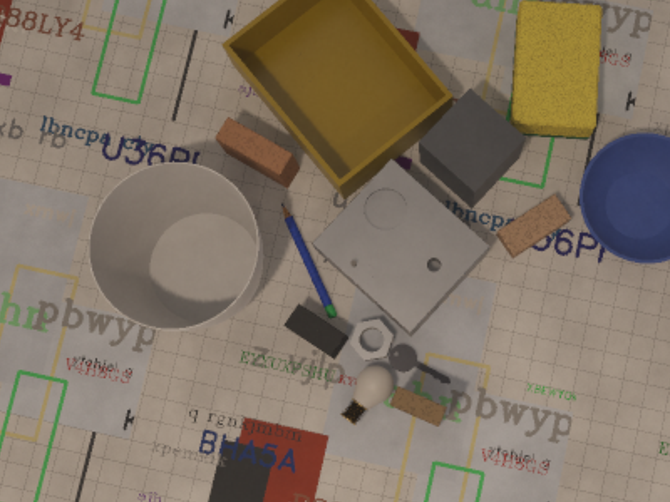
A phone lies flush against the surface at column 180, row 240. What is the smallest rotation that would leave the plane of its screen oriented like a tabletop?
0 deg

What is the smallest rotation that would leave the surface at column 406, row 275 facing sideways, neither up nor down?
90 deg

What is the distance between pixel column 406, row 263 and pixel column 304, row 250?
4 inches

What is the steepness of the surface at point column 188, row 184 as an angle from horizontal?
82 deg

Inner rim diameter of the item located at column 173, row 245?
5 inches

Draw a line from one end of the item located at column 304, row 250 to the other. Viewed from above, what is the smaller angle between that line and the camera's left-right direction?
66 deg

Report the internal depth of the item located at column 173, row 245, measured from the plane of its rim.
4 inches

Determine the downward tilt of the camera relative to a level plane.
79 deg

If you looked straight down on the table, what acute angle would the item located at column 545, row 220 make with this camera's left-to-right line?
33 deg

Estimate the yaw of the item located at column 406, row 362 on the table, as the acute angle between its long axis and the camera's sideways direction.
20 deg

